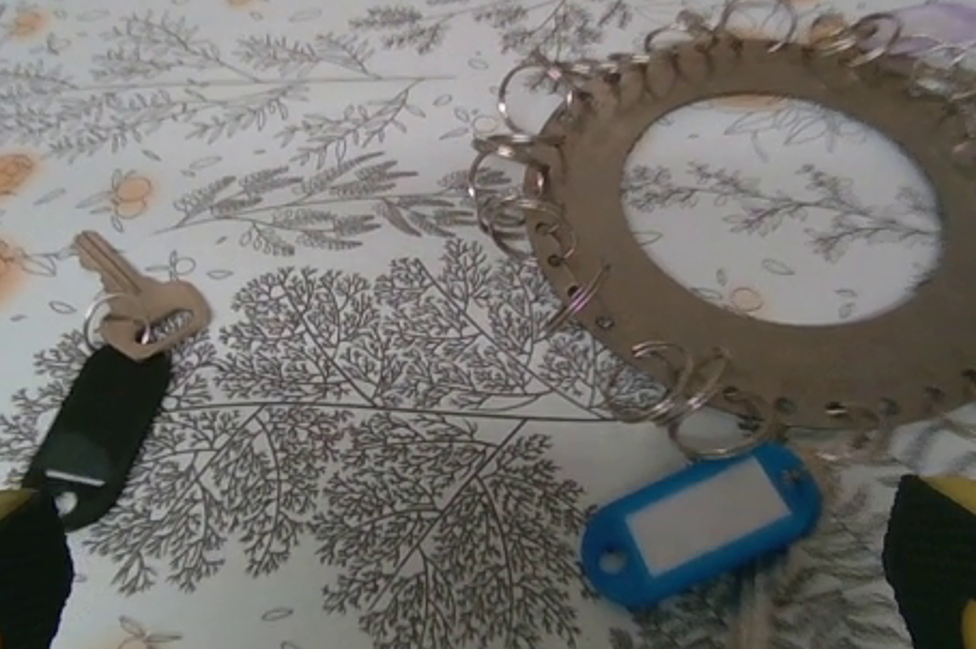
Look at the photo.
### Turn the image a quarter turn anticlockwise: which of the blue-tagged key at (701, 518) or the black-tagged key at (138, 304) is then nearer the left-hand edge?
The black-tagged key

### If the photo is cropped starting at the lower edge, would the blue-tagged key at (701, 518) be removed before the black-tagged key at (138, 304)?
Yes

### From the camera's view, to sweep the blue-tagged key at (701, 518) away from the gripper, do you sweep to the left?
No

### For an observer opposite the camera and looking at it, does the blue-tagged key at (701, 518) appear to the right of the black-tagged key at (138, 304)?
No

### Which side should I shove the black-tagged key at (138, 304) from, right or left, so it slides out of the frame across the closer side edge?
Right

